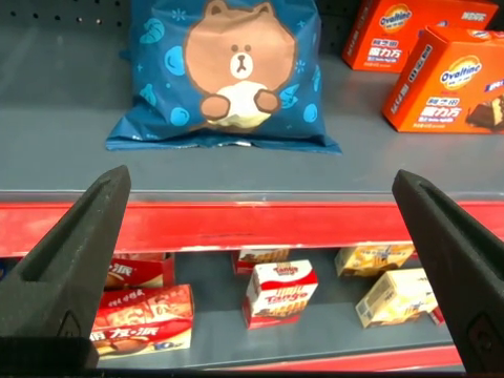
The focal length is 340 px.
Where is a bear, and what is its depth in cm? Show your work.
Pixel: (226, 74)
Opposite edges: (132, 73), (320, 76)
Apparent span = sqrt((320 - 132)**2 + (76 - 73)**2) = 188 px
Actual span ~ 16.9 cm
Distance = focal length * actual span / apparent span = 340 * 16.9 / 188 = 30.6 cm
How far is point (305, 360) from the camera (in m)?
0.62
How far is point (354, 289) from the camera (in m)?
0.73
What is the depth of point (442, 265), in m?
0.09
